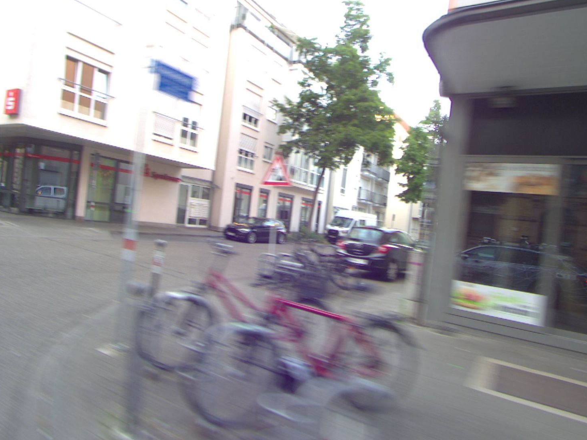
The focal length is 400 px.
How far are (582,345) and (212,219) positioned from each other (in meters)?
21.4

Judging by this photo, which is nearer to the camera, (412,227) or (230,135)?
(230,135)

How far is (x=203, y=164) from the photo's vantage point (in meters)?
19.9

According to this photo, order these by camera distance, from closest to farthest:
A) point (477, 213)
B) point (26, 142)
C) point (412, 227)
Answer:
point (477, 213)
point (26, 142)
point (412, 227)

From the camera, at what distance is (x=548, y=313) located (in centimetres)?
534

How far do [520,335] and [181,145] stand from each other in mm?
16501

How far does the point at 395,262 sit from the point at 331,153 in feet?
44.9

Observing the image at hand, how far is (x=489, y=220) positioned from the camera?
6003mm

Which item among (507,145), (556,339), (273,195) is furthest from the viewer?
(273,195)

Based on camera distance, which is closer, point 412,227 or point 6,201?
point 6,201

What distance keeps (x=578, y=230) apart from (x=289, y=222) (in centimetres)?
2289

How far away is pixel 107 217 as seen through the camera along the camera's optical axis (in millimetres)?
18688

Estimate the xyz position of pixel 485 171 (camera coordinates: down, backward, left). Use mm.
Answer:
(-671, -5842, -2774)

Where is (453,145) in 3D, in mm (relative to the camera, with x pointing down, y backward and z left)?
(-1082, -6041, -2393)

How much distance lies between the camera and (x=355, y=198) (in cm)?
4043

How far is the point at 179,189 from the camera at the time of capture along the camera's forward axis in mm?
21898

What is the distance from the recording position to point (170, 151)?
59.4ft

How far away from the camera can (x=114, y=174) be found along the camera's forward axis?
732 inches

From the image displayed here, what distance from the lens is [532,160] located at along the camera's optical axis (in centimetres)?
551

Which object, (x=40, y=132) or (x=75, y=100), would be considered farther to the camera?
(x=75, y=100)

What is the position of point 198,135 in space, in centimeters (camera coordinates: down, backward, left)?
(-403, -1962, 473)

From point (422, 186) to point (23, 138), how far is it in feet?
119

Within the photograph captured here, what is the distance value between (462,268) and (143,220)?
17.3 metres
